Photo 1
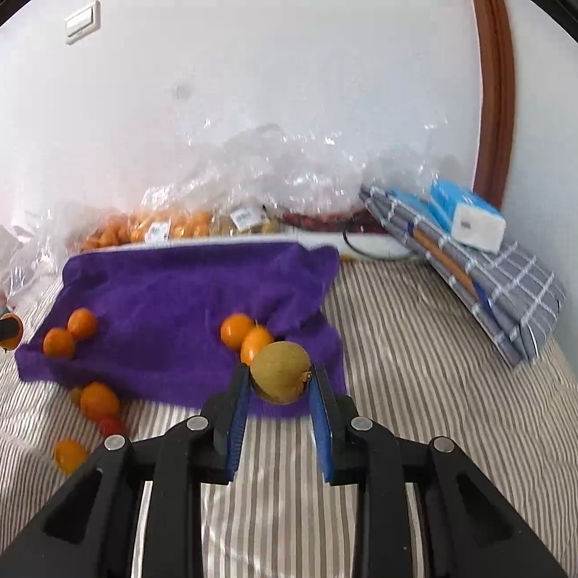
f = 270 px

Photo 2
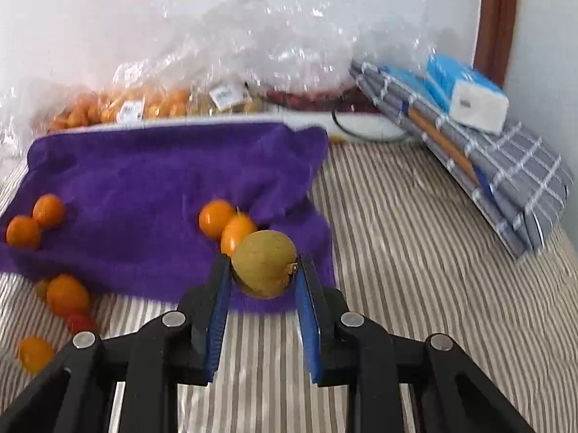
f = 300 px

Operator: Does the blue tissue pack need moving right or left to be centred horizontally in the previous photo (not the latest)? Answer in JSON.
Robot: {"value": "left"}
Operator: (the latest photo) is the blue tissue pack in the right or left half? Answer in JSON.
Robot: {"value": "right"}
